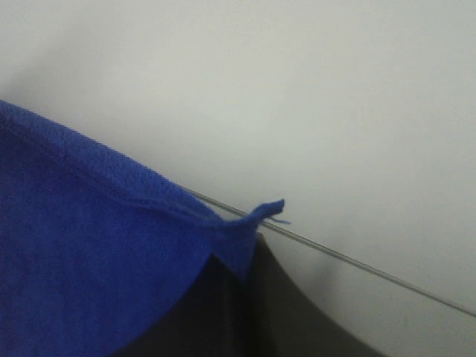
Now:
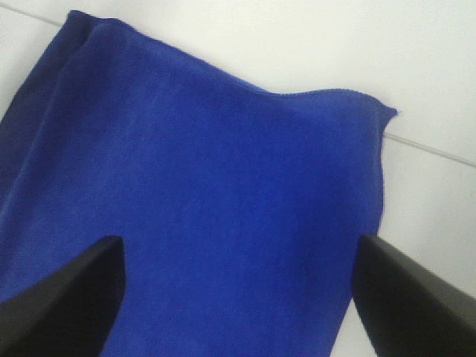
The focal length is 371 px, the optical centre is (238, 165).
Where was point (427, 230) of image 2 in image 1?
out of view
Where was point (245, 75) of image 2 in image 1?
[142, 158]
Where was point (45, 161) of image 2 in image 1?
out of view
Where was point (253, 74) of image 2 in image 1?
[153, 157]
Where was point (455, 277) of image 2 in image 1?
out of view
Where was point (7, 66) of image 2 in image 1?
out of view
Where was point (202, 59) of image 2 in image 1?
[93, 137]
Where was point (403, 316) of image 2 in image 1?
on the gripper
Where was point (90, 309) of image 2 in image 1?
on the gripper
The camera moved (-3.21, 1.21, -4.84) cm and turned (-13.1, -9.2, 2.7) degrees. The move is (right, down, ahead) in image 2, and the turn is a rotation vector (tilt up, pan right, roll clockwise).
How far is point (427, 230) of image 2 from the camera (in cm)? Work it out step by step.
Same point in image 1: out of view, so can't triangulate
Depth by eye ≈ 24.0 cm
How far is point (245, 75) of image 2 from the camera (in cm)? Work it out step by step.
Same point in image 1: (142, 158)
Lens distortion: small
Corrected for the turn = (142, 158) rotated by (13.1, 9.2, -2.7) degrees = (200, 76)
Disparity in x = 200 - 245 = -45 px
Pixels from centre = 200 - 238 = -38 px
Depth = (focal length * move right - pixels from centre * move ahead) / disparity = (371 * (-3.21) - (-38) * (-4.84)) / (-45) = (-1190.91 - 183.92) / (-45) = -1374.83 / (-45) = 30.6 cm
